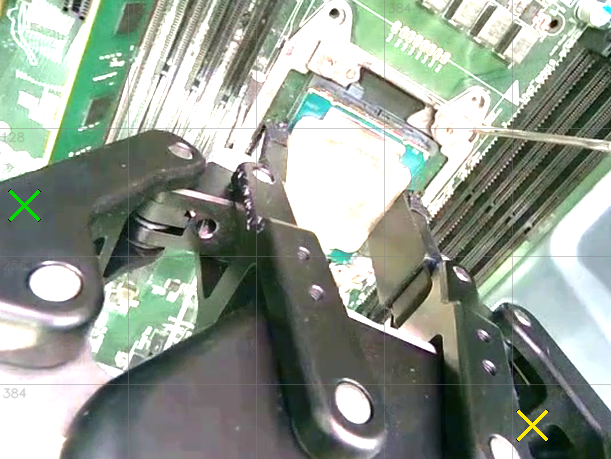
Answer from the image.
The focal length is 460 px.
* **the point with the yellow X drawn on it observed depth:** 10 centimetres
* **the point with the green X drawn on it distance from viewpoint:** 7 centimetres
